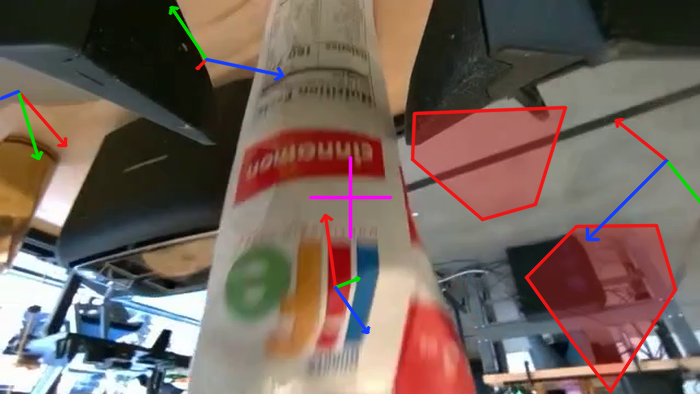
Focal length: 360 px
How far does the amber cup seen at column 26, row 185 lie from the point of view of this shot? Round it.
0.4 m
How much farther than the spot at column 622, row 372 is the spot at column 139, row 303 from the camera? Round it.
1.0 m
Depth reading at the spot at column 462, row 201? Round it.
2.0 m
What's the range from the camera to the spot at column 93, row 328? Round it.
2.5 m
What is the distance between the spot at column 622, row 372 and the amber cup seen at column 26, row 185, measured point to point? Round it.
2.9 m
